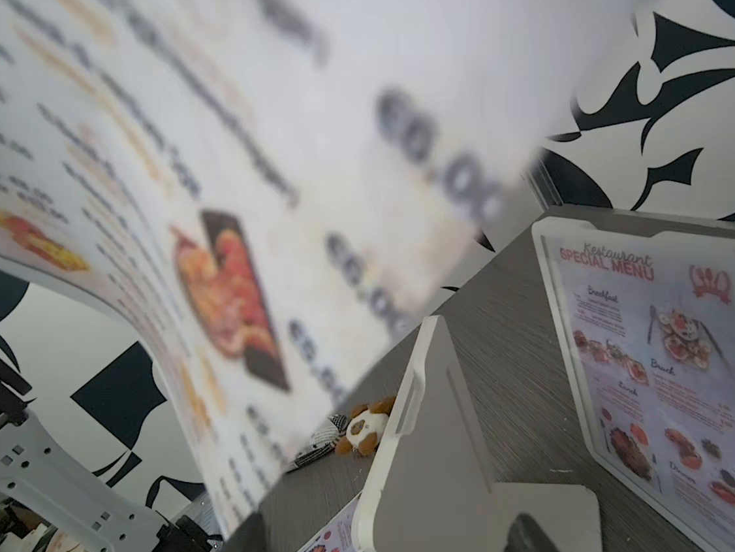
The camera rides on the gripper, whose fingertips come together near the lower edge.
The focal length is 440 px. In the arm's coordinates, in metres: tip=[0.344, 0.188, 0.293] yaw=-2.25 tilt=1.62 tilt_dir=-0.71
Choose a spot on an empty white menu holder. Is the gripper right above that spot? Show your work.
Empty white menu holder: at (428, 499)
Where the gripper would land: below the picture
Gap right in the picture ≈ -0.065 m
Gap up in the picture ≈ 0.134 m
Picture right, in the arm's axes = (cos(yaw), sin(yaw)) = (cos(-2.25), sin(-2.25)) = (-0.628, -0.778)
Picture up, in the arm's axes = (-sin(yaw), cos(yaw)) = (0.778, -0.628)
Move = gap right * picture right + gap up * picture up = -0.065 * (-0.628, -0.778) + 0.134 * (0.778, -0.628) = (0.145, -0.034) m
New position = tip + move = (0.344, 0.188) + (0.145, -0.034) = (0.489, 0.154) m
Distance to move = sqrt(0.145^2 + (-0.034)^2) = 0.149 m
Lined up (within 0.02 m)? 0.149 >= 0.02, so no
